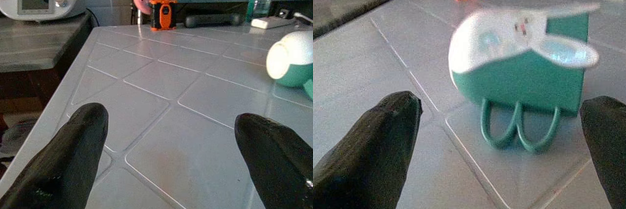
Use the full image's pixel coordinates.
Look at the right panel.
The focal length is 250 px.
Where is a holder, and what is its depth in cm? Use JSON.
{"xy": [521, 71], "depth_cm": 16.9}
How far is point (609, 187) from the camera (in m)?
0.081
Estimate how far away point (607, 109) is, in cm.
8.5
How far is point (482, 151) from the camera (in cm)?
17.3
